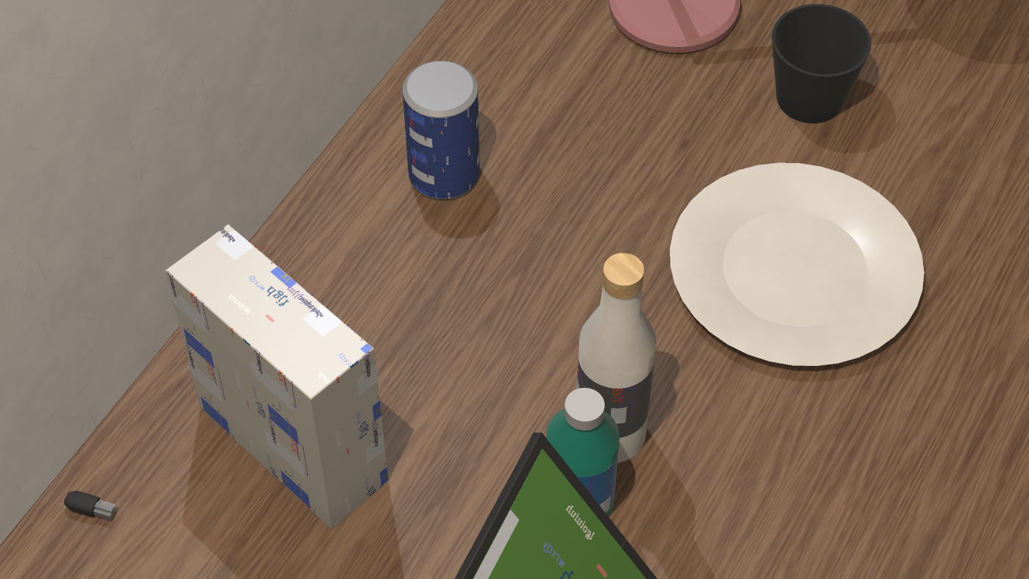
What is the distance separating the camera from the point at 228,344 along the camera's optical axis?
1406mm

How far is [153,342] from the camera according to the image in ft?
7.77

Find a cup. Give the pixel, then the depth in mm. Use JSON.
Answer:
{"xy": [819, 52], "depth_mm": 1772}

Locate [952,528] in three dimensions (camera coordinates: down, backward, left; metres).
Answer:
(0.194, -1.505, -0.356)

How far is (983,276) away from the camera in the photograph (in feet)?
5.42

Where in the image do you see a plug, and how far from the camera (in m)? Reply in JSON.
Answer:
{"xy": [90, 505], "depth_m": 1.501}

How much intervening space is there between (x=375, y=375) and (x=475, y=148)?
0.34 meters

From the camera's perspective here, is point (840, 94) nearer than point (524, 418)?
No

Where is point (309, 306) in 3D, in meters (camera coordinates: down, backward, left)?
(0.013, -1.391, 0.154)

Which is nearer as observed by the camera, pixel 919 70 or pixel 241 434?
pixel 241 434

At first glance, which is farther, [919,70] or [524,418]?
[919,70]

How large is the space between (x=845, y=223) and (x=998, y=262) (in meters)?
0.14

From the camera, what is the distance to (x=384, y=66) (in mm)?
2657

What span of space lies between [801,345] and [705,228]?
14.7 centimetres

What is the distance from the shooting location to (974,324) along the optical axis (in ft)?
5.33

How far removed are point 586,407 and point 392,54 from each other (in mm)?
1359

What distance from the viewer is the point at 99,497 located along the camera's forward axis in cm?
150.8

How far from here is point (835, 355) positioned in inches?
62.49

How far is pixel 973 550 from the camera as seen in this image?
1.49 m
